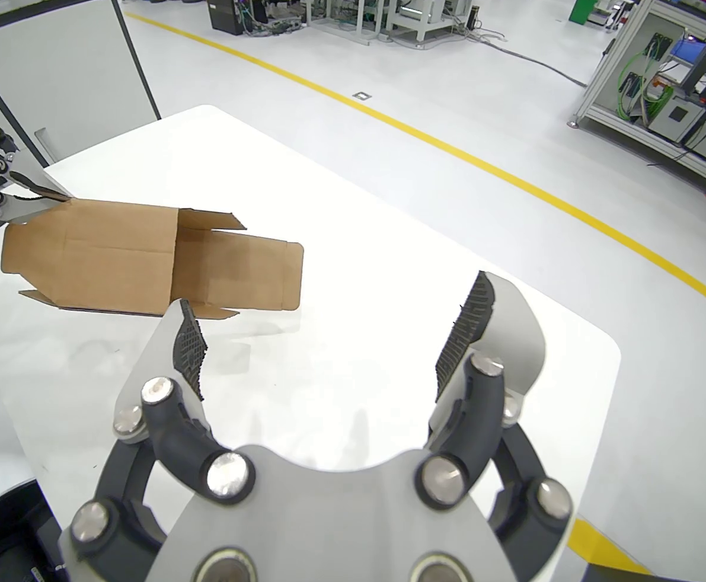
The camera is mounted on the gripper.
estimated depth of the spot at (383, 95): 2.278 metres
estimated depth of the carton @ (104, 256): 0.202 metres
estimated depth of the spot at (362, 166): 1.694 metres
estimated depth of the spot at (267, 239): 0.285 metres
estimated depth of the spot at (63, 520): 0.240 metres
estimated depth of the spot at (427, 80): 2.490 metres
